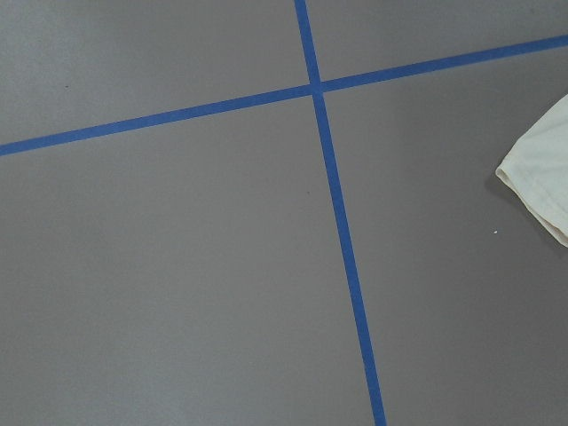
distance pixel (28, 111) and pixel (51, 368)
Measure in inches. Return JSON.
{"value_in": 9.4}
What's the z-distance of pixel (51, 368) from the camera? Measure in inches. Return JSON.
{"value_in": 14.9}
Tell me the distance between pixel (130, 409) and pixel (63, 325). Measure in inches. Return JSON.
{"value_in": 3.9}
